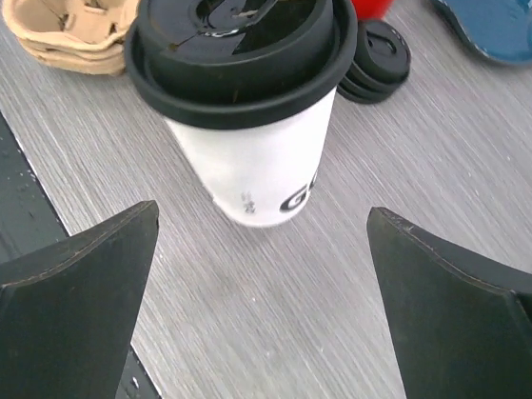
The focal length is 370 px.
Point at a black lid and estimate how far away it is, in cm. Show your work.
Position in the image: (379, 68)
Opposite edges: (366, 103), (391, 26)
Span in pixels = sqrt((391 - 366)^2 + (103 - 26)^2) = 81 px
Real span: about 8.8 cm
Distance = focal length * real span / span in pixels = 370 * 8.8 / 81 = 40.2 cm
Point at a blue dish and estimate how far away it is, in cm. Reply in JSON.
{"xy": [504, 15], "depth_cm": 46.8}
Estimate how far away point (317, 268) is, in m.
0.36
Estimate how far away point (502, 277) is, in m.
0.08
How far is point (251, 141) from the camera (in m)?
0.14
